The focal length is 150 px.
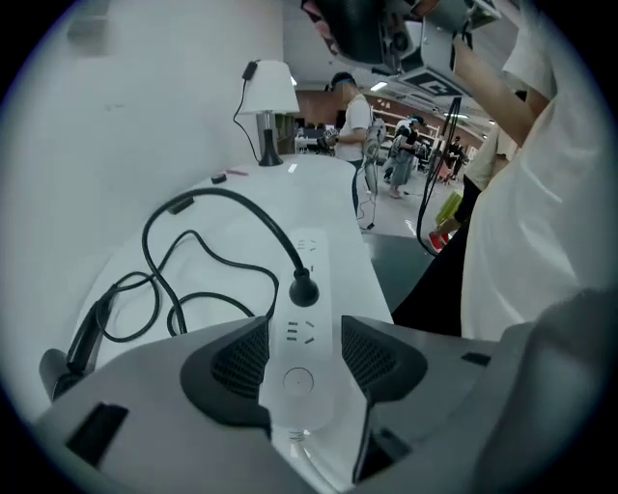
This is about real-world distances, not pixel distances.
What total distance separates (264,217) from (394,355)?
0.335 feet

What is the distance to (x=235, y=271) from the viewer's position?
184 millimetres

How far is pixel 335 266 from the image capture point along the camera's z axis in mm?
194

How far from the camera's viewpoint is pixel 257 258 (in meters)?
0.201

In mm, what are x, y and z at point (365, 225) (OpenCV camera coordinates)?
(660, -258, 1614)

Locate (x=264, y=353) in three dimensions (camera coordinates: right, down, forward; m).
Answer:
(-0.031, 0.074, 0.086)

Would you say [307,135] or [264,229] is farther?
[307,135]

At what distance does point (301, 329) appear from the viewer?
0.124 metres

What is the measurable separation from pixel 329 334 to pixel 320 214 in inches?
8.32

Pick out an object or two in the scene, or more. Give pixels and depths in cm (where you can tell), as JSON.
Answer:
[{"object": "black plug", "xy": [303, 288], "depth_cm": 12.5}, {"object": "power strip", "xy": [305, 253]}]

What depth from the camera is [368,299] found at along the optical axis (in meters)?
0.164

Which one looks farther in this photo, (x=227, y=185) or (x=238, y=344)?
(x=227, y=185)

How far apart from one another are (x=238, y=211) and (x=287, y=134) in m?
1.509

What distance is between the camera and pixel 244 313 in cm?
14.8

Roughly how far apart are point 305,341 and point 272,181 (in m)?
0.396

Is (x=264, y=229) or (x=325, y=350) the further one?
(x=264, y=229)

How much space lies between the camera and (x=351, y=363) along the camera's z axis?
7.7 centimetres

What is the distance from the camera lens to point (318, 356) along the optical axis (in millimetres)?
109
